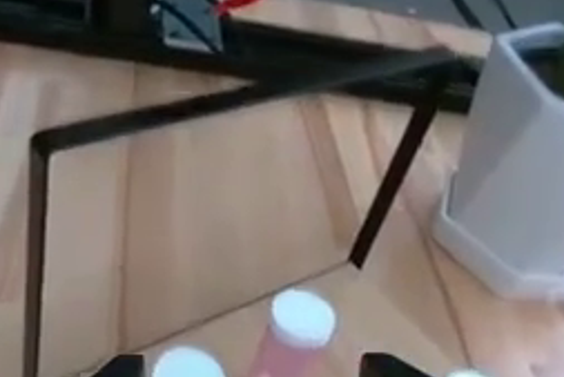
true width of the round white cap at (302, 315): 2.5 centimeters
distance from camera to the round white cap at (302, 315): 28.9 centimeters
